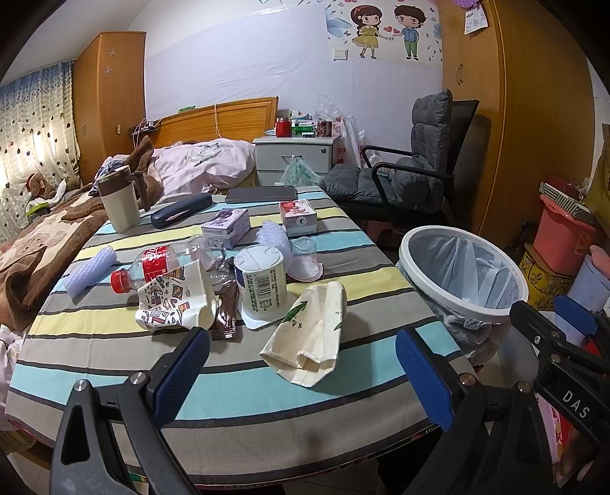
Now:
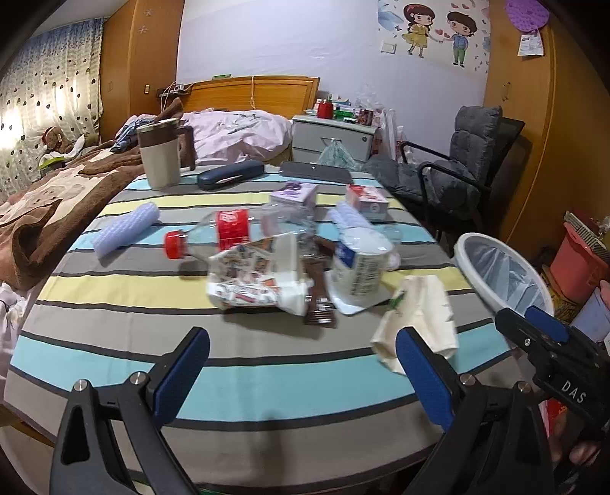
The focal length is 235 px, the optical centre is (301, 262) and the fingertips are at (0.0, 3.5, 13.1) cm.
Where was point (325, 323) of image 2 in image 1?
[229, 338]
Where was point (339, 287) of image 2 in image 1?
[244, 304]
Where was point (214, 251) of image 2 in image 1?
[143, 283]
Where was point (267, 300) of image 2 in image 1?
[172, 321]
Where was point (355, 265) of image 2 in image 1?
[245, 283]
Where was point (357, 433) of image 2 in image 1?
[244, 438]
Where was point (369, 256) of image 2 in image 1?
[253, 273]
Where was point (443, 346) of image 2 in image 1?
[326, 356]
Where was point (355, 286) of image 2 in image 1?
[253, 302]
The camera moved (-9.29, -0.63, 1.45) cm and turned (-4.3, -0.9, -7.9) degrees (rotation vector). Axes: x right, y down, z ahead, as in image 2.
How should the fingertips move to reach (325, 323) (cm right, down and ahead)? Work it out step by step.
Match in image 1: (229, 338)
Lens distortion: small
With the camera's turn undone = (229, 338) rotated by (4.3, 0.9, 7.9) degrees = (226, 309)
Shift in x = 226 − 325 = -99 px
Pixels from centre = 226 − 301 = -75 px
Depth = (focal length × move right − pixels from centre × move ahead) / shift = (235 × (-9.29) − (-75) × 1.45) / (-99) = (-2183.15 − (-108.75)) / (-99) = -2074.4 / (-99) = 21.0 cm
Right of the camera ≈ 2.2 cm
Down from the camera ≈ 5.6 cm
From the fingertips = (right, down, depth) − fingertips = (2.2, 5.6, 21.0) − (0.0, 3.5, 13.1) = (2.2, 2.1, 7.9) cm
Between the fingers? no
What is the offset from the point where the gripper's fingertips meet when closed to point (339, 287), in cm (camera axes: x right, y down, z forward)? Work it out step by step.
Match in image 1: (244, 304)
Lens distortion: small
With the camera's turn undone = (244, 304) rotated by (4.3, 0.9, 7.9) degrees = (244, 278)
Shift in x = 244 − 339 = -95 px
Pixels from centre = 244 − 301 = -57 px
Depth = (focal length × move right − pixels from centre × move ahead) / shift = (235 × (-9.29) − (-57) × 1.45) / (-95) = (-2183.15 − (-82.65)) / (-95) = -2100.5 / (-95) = 22.1 cm
Right of the camera = (x − centre x) × depth / focal length = (339 − 301) × 22.1 / 235 = 3.6 cm
Down from the camera = (y − centre y) × depth / focal length = (287 − 262) × 22.1 / 235 = 2.4 cm
From the fingertips = (right, down, depth) − fingertips = (3.6, 2.4, 22.1) − (0.0, 3.5, 13.1) = (3.6, -1.1, 9.0) cm
Between the fingers? no
